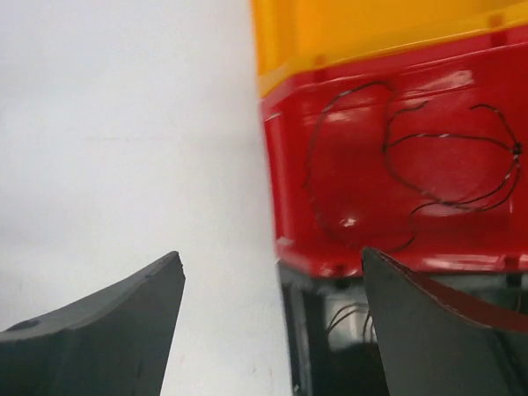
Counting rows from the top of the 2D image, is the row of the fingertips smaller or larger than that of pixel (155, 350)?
smaller
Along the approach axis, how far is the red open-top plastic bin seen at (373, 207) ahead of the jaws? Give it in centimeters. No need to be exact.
9 cm
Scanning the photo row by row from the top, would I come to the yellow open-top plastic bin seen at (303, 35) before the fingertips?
yes
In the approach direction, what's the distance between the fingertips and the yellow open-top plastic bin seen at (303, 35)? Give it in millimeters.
198 mm
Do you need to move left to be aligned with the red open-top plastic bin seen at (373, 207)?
no
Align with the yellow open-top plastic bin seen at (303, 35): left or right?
right
